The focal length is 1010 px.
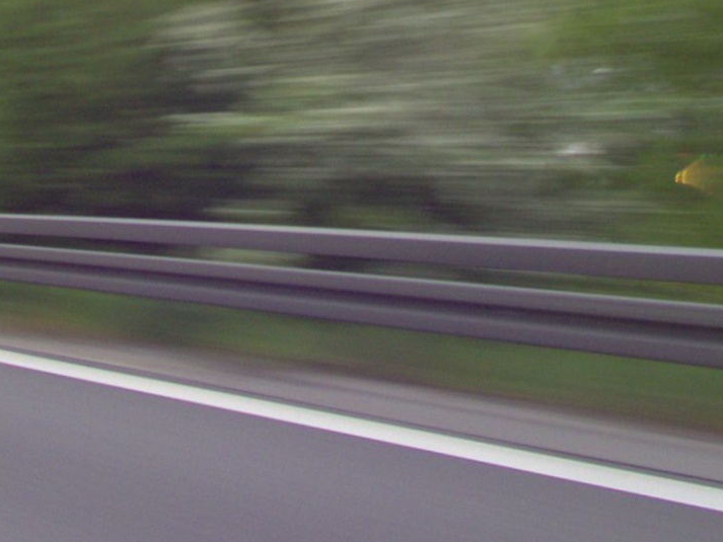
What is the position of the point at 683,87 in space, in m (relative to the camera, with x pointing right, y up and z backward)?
(4.71, 2.67, -15.67)

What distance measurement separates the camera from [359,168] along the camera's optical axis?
10265mm

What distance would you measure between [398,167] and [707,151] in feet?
17.4

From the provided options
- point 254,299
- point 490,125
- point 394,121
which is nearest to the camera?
point 254,299

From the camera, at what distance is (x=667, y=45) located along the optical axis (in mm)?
13294

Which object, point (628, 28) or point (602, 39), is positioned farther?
point (628, 28)

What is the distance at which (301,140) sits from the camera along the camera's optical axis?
34.9 ft

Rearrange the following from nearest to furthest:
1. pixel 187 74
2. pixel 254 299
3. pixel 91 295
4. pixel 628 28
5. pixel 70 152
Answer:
pixel 254 299 < pixel 91 295 < pixel 187 74 < pixel 70 152 < pixel 628 28

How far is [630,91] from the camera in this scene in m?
14.0

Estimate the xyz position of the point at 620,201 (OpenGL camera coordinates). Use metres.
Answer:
(3.33, 0.93, -13.95)

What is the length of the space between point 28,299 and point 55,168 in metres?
3.96

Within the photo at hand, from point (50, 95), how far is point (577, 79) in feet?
20.6

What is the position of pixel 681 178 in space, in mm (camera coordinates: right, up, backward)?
(4235, 1240, -14369)

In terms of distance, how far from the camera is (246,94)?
1162 cm

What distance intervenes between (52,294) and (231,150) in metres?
3.16

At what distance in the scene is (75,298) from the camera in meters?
8.02

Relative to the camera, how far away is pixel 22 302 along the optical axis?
9059 millimetres

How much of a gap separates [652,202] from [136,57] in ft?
20.1

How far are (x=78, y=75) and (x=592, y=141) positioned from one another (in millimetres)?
6062

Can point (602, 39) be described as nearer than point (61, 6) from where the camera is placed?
No

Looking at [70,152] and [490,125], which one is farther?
[70,152]

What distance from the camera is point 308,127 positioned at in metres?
11.2

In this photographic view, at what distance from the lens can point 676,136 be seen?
13.0 meters
